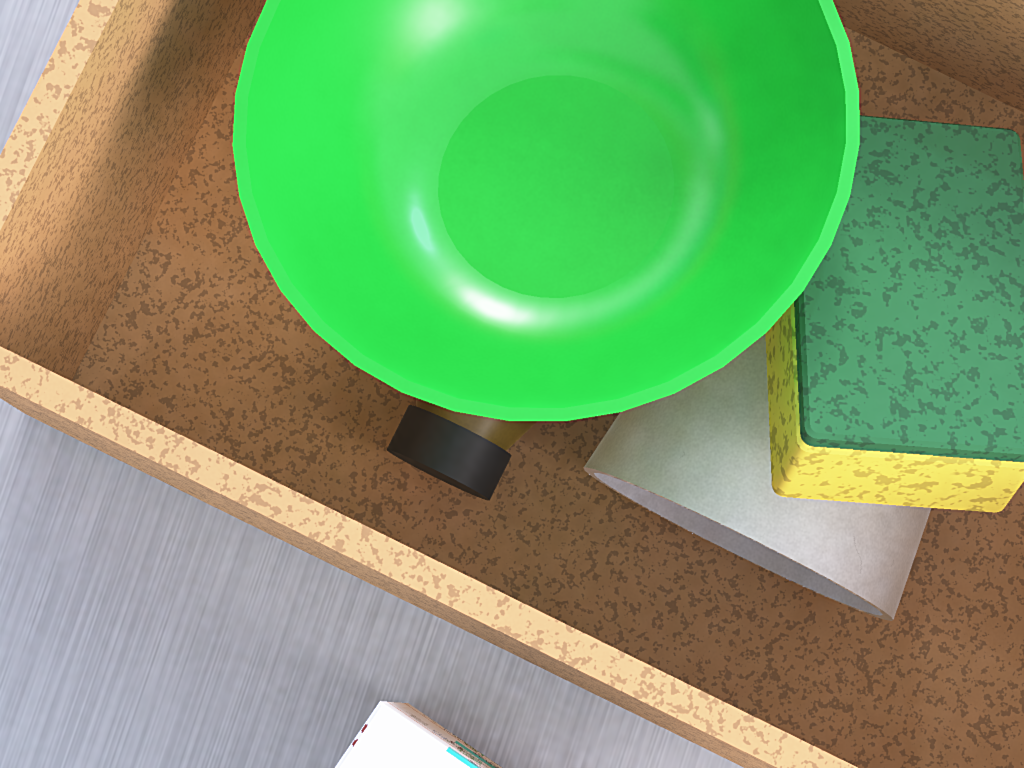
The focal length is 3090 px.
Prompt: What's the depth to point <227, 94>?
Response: I'd estimate 83.7 cm.

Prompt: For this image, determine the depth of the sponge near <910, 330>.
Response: It's roughly 70.1 cm from the lens.

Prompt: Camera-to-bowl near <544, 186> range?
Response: Around 73.5 cm.

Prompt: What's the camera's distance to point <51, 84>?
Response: It's 66.8 cm away.

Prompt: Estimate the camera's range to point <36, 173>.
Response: 67.2 cm.

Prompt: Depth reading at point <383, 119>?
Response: Point <383, 119> sits about 73.7 cm away.

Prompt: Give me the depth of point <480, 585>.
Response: 65.7 cm.

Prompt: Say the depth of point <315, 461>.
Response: Its depth is about 82.7 cm.

